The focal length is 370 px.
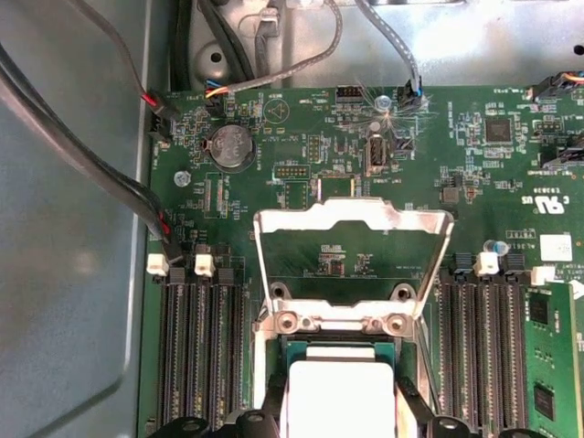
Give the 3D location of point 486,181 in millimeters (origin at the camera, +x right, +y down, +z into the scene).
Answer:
(88, -17, 163)

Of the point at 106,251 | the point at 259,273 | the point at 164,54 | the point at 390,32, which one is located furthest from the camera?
the point at 164,54

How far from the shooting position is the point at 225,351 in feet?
0.525

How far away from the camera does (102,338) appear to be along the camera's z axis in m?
0.141

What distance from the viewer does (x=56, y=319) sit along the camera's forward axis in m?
0.116

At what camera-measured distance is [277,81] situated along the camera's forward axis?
191mm

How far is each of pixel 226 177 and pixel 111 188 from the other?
0.068 m

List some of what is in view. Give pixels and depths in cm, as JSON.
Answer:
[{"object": "coin battery", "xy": [232, 147], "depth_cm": 16.7}, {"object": "cpu cover", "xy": [351, 213], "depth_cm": 10.9}]

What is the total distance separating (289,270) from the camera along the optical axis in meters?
0.164

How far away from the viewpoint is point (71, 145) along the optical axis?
95 mm

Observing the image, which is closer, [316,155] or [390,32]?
[390,32]

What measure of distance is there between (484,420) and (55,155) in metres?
0.190

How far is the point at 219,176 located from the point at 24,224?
84 mm

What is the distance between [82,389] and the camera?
0.420 feet

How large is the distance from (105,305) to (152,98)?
0.087m

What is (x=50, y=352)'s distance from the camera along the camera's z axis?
11.3 centimetres

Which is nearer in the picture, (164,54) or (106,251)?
(106,251)

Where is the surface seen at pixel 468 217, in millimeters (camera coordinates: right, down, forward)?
(79, -1, 162)
